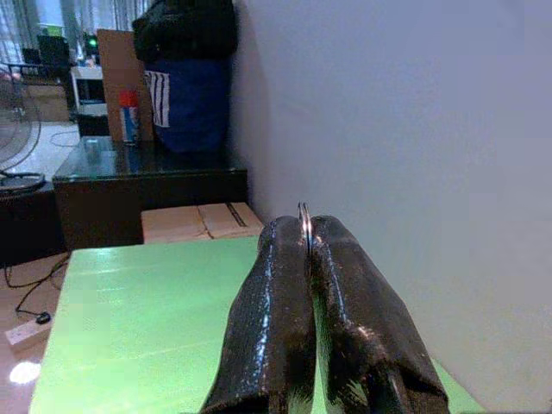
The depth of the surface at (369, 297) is 6.4 centimetres.
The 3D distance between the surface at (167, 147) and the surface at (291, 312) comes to 117.2 centimetres.
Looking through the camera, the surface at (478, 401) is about 38.3 centimetres away.
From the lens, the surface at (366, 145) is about 52.4 centimetres away.
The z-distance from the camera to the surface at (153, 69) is 108.8 centimetres.
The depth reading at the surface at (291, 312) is 6.1 centimetres.
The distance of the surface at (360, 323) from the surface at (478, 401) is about 43.5 centimetres.
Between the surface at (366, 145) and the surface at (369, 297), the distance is 48.7 centimetres.
